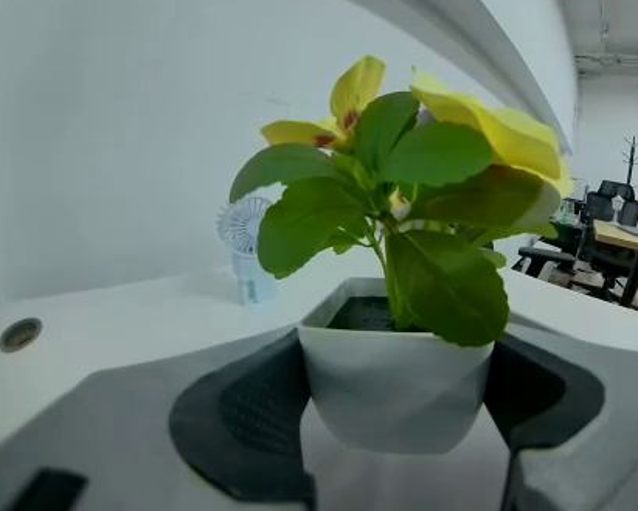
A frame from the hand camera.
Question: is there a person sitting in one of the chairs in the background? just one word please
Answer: no

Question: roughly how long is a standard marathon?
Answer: about 42 kilometres

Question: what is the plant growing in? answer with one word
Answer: pot

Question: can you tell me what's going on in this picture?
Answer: a black gripper is holding a white pot with a leafy green plant and yellow flowers over a white surface. a small light blue fan stands behind it near a pale wall. off to the right there's an office area with dark chairs and a desk.

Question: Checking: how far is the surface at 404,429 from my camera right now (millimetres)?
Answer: 94

